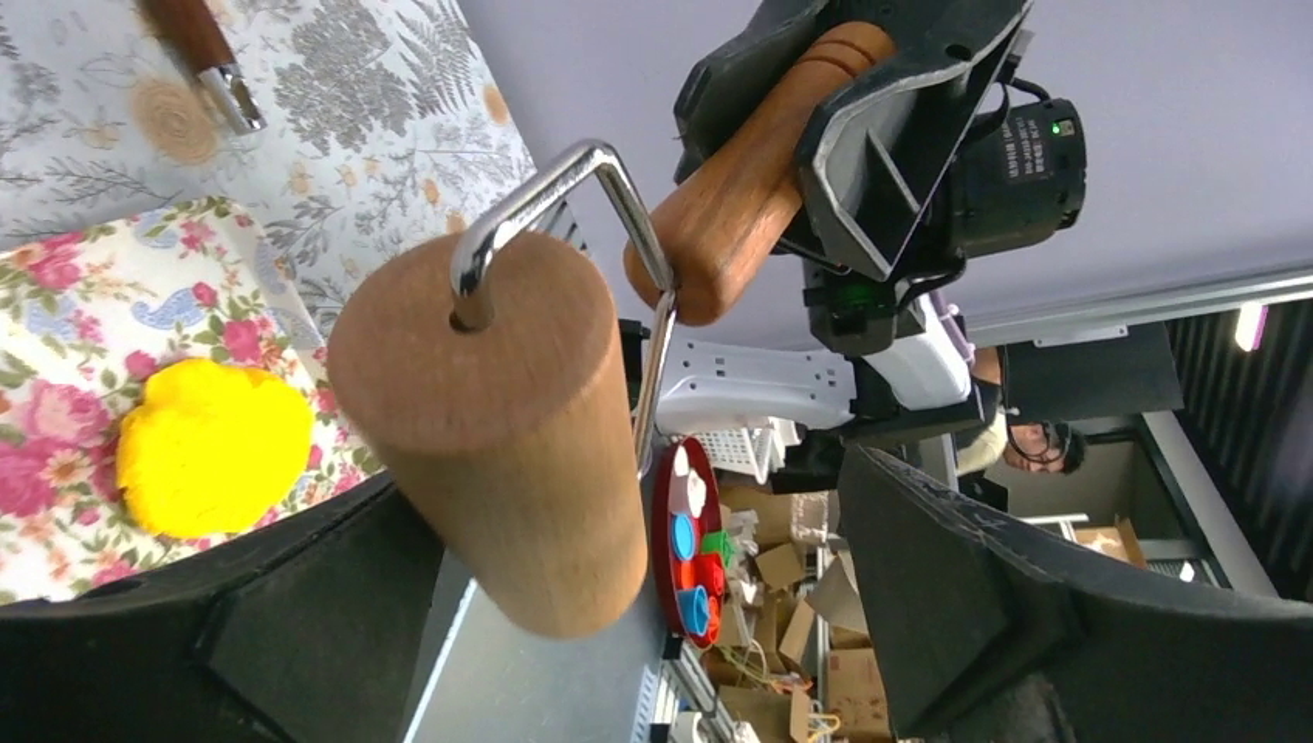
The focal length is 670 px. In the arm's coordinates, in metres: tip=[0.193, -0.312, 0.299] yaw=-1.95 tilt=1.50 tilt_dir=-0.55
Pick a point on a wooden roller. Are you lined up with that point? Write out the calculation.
Wooden roller: at (726, 212)
Where the gripper would land if lowered vertically: left of the image
Gap right in the image ≈ -0.015 m (measured parallel to the ground, though from here the point appears right of the landing spot)
Gap up in the image ≈ 0.052 m
Image right, in the arm's axes = (cos(yaw), sin(yaw)) = (cos(-1.95), sin(-1.95)) = (-0.370, -0.929)
Image up, in the arm's axes = (-sin(yaw), cos(yaw)) = (0.929, -0.370)
Move = gap right × image right + gap up × image up = -0.015 × (-0.370, -0.929) + 0.052 × (0.929, -0.370) = (0.054, -0.005) m
Goal = tip + move = (0.193, -0.312) + (0.054, -0.005) = (0.247, -0.317) m
Length of the move = √(0.054² + (-0.005)²) = 0.054 m
Lined up (within 0.02 m)? 0.054 ≥ 0.02, so no
